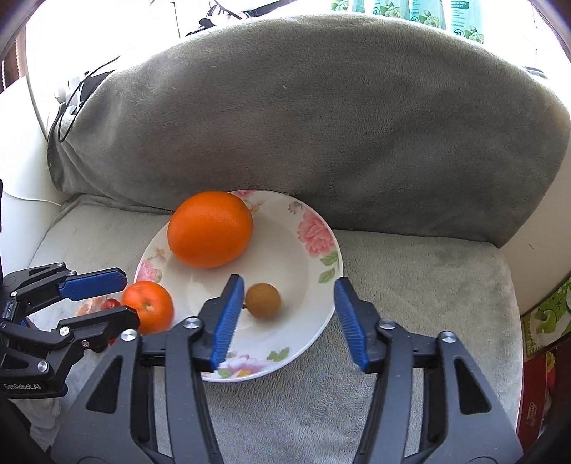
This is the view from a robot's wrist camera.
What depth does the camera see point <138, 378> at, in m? Roughly 0.046 m.
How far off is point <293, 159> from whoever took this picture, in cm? The depth is 17.5 cm.
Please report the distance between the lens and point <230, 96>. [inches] I'd estimate 5.5 in.
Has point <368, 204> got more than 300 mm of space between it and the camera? no
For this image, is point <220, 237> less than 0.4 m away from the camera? yes
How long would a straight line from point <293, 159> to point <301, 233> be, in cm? They're about 6.3 cm apart.
